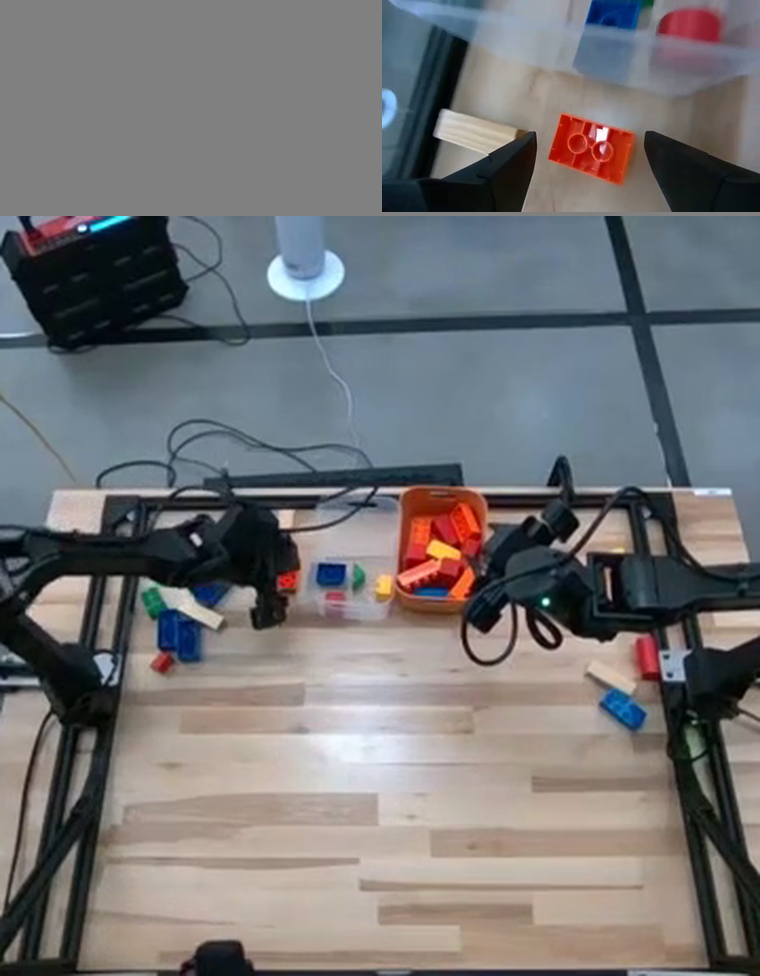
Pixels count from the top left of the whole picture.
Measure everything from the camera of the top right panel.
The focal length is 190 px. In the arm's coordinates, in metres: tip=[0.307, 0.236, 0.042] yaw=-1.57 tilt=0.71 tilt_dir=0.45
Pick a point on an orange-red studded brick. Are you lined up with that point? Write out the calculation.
Orange-red studded brick: pixel (590, 148)
Spot straight below the gripper: (596, 143)
Gap right in the image ≈ -0.004 m
Gap up in the image ≈ -0.003 m
Image right, in the arm's axes = (cos(yaw), sin(yaw)) = (cos(-1.57), sin(-1.57)) = (0.001, -1.000)
Image up, in the arm's axes = (-sin(yaw), cos(yaw)) = (1.000, 0.001)
Move = gap right × image right + gap up × image up = -0.004 × (0.001, -1.000) + (-0.003) × (1.000, 0.001) = (-0.003, 0.004) m
New position = tip + move = (0.307, 0.236) + (-0.003, 0.004) = (0.304, 0.240) m
Distance to move = √((-0.003)² + 0.004²) = 0.005 m
Lined up (within 0.02 m)? 0.005 < 0.02, so yes
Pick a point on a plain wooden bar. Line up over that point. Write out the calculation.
Plain wooden bar: pixel (476, 130)
Spot straight below the gripper: (596, 143)
Gap right in the image ≈ -0.097 m
Gap up in the image ≈ 0.013 m
Image right, in the arm's axes = (cos(yaw), sin(yaw)) = (cos(-1.57), sin(-1.57)) = (0.001, -1.000)
Image up, in the arm's axes = (-sin(yaw), cos(yaw)) = (1.000, 0.001)
Move = gap right × image right + gap up × image up = -0.097 × (0.001, -1.000) + 0.013 × (1.000, 0.001) = (0.013, 0.097) m
New position = tip + move = (0.307, 0.236) + (0.013, 0.097) = (0.320, 0.333) m
Distance to move = √(0.013² + 0.097²) = 0.098 m
Lined up to begin with (within 0.02 m)? 0.098 ≥ 0.02, so no
